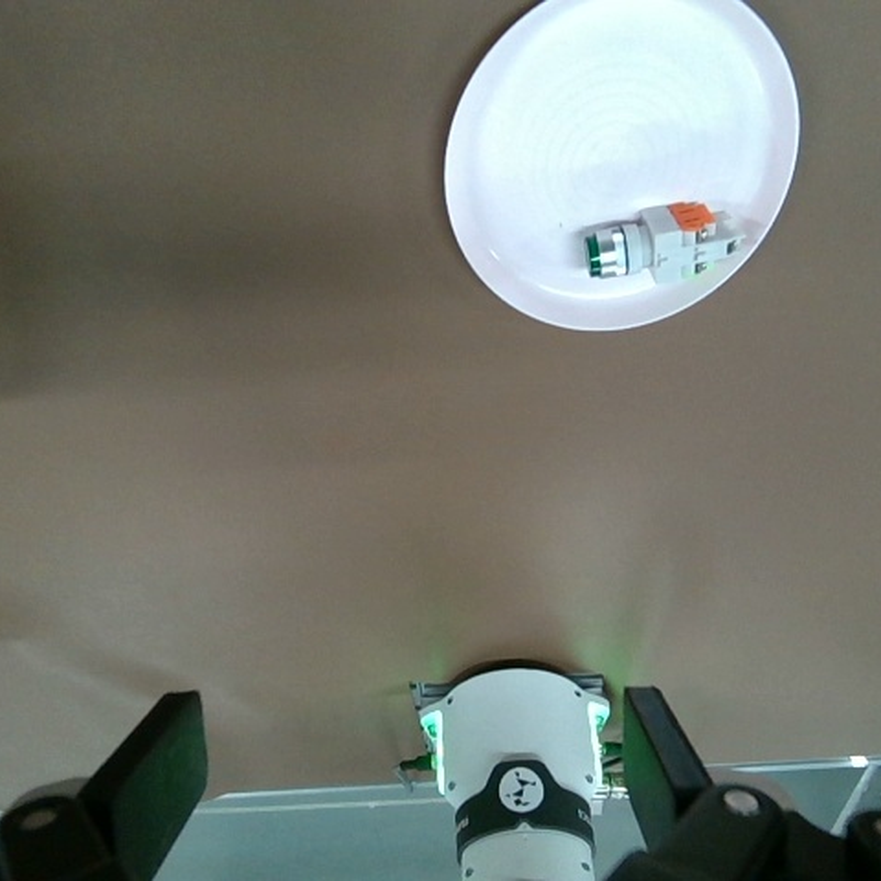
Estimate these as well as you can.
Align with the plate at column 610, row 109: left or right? right
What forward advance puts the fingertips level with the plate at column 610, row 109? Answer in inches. 8.9 in
